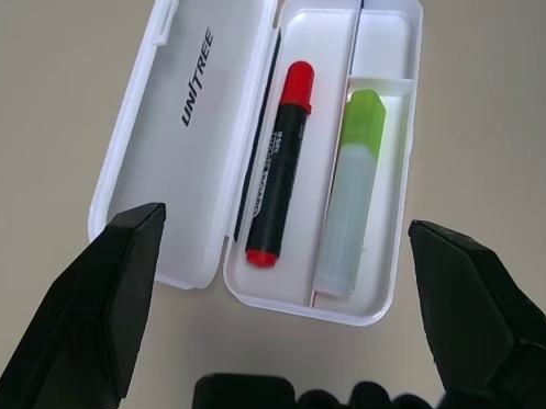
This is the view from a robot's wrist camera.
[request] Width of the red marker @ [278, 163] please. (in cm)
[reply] 1.7 cm or so.
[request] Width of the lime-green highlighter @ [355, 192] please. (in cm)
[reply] 2.1 cm or so.
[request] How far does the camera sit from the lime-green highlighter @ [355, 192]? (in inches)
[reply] Roughly 8.7 in from the viewpoint.
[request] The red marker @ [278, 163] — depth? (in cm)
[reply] About 23.6 cm from the camera.
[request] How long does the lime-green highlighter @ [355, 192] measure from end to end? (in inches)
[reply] Around 4.5 in long.
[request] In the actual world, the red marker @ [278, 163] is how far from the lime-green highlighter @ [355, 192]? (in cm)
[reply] Close to 4.4 cm.
